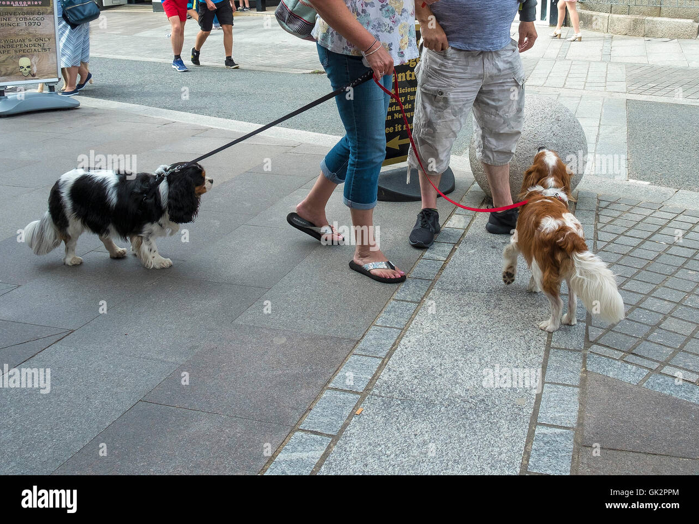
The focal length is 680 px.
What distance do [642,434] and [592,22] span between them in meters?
15.4

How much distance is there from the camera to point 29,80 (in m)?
9.14

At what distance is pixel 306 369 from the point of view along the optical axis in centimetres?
331

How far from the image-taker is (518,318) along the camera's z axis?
3.82m

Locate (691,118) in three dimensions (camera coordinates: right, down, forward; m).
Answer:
(4.14, -1.74, 8.18)

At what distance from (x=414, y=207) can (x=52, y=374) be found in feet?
10.5

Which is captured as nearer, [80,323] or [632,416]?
[632,416]

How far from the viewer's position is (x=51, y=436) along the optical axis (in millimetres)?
2849

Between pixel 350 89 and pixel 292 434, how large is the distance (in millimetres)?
1992

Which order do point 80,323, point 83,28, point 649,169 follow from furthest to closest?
point 83,28
point 649,169
point 80,323

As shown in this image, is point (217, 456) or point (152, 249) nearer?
point (217, 456)

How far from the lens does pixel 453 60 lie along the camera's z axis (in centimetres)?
437

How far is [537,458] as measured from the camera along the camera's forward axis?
2689mm

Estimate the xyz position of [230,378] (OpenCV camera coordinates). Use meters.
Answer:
(-0.57, 0.56, 3.25)

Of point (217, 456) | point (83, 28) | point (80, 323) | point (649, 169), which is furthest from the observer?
point (83, 28)

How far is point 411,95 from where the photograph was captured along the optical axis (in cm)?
616

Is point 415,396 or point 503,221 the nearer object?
point 415,396

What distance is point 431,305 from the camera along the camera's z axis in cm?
397

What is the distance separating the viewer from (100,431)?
2878 mm

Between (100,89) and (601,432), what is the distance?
10155 mm

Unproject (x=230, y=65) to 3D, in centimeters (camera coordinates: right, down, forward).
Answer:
(-222, -367, 1264)

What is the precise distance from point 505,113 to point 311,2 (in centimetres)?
168
